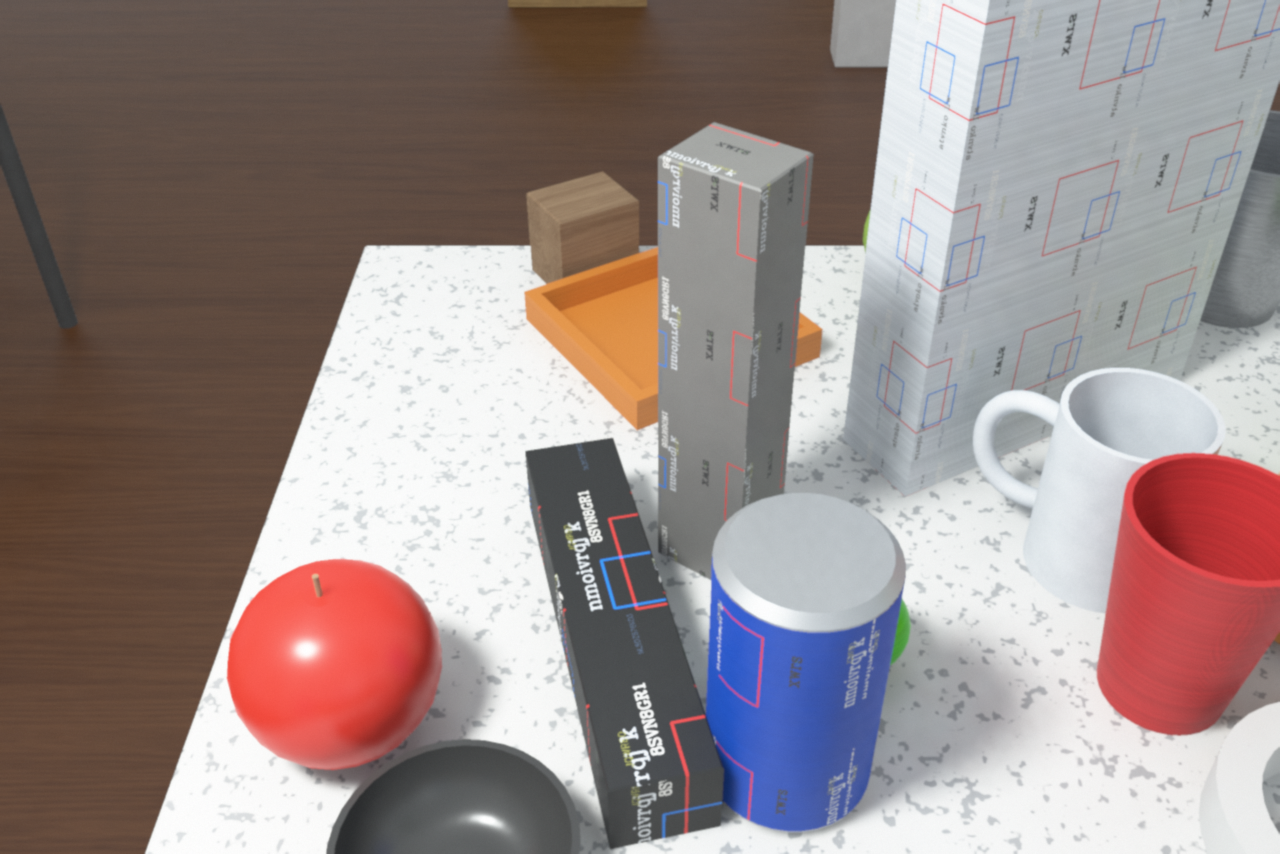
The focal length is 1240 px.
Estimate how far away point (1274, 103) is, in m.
2.550
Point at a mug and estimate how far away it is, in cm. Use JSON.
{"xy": [1091, 469], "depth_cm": 52.2}
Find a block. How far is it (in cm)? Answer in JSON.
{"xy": [581, 226], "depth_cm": 73.9}
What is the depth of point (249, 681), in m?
0.460
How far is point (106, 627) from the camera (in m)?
1.461
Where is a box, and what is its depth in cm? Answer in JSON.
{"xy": [622, 649], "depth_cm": 49.8}
